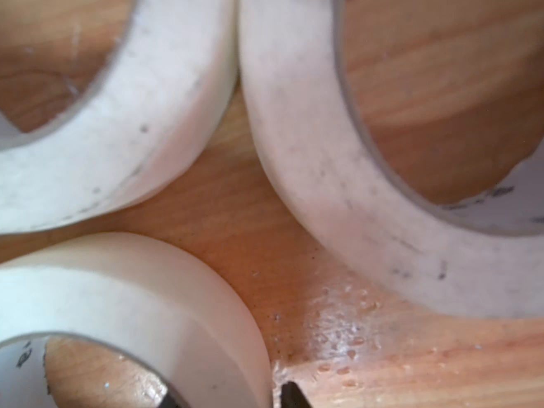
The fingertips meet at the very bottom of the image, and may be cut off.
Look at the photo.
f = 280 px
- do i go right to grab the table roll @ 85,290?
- No
